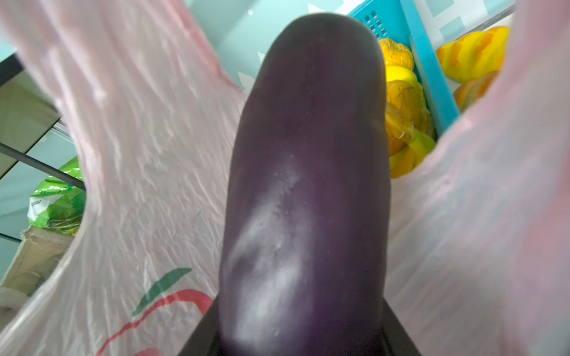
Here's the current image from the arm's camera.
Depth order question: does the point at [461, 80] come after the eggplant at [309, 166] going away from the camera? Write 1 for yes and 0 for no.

1

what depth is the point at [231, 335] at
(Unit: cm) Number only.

6.6

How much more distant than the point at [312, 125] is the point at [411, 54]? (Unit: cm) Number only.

26.9

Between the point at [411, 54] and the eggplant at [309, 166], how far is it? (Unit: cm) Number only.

35.4

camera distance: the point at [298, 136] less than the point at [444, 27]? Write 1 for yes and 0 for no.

1

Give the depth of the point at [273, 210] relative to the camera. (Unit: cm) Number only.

6.2

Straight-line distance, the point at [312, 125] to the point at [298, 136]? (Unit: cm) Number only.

0.4

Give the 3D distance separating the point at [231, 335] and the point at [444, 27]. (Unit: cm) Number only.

46.7

